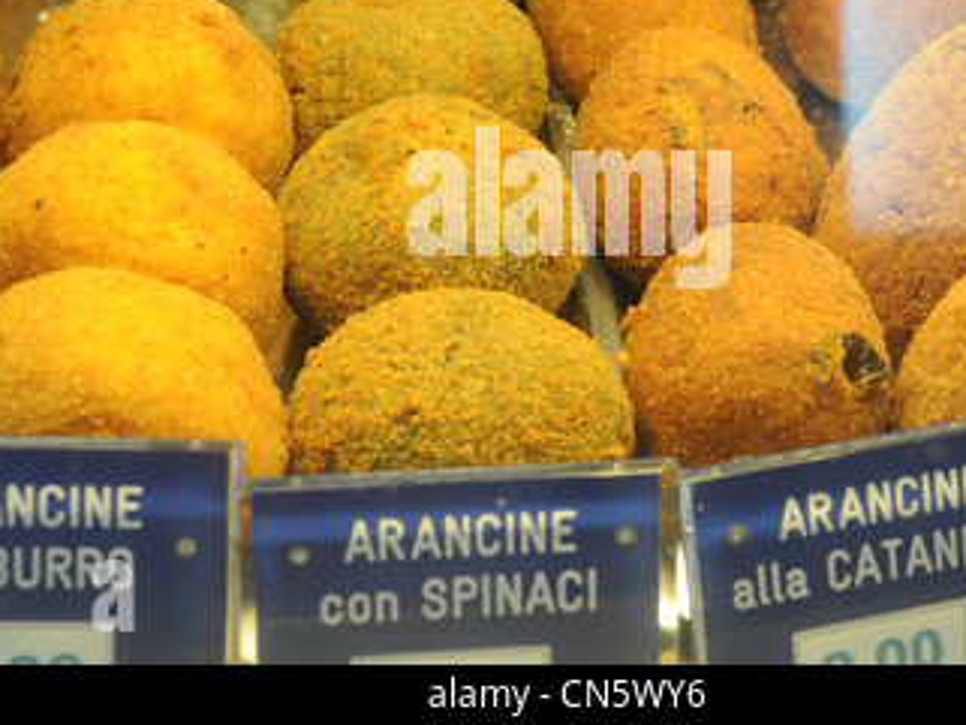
What's the camera's distance to the blue price sign at pixel [464, 567]?
48.1 cm
How long is it, the blue price sign at pixel [464, 567]?
9.0 cm
